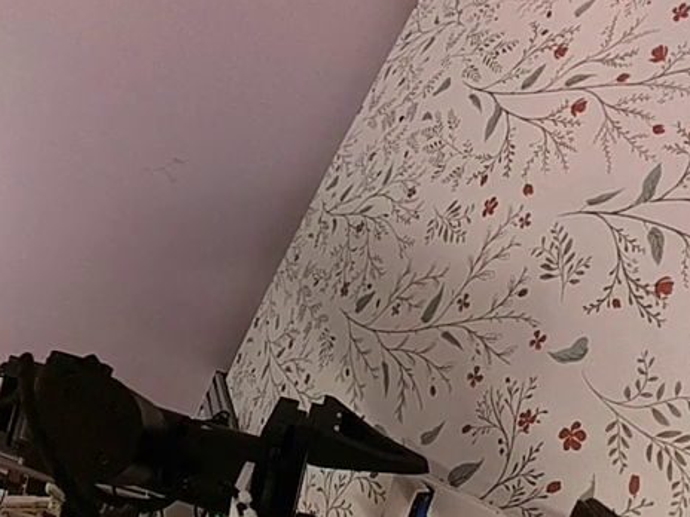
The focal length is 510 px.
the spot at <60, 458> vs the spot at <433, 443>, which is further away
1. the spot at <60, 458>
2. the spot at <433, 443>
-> 2
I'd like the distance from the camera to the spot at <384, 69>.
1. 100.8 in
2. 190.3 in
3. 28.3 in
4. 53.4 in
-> 3
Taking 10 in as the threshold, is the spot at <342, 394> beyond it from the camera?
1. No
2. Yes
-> 2
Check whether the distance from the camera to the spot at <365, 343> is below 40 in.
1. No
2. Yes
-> 2
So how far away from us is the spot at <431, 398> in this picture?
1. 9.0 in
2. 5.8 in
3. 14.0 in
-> 3
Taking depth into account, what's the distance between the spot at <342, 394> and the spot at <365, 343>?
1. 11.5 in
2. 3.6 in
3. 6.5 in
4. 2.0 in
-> 4
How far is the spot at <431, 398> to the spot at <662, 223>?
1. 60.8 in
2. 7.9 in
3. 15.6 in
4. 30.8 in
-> 2
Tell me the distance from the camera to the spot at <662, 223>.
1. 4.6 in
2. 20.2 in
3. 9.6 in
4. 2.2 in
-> 3
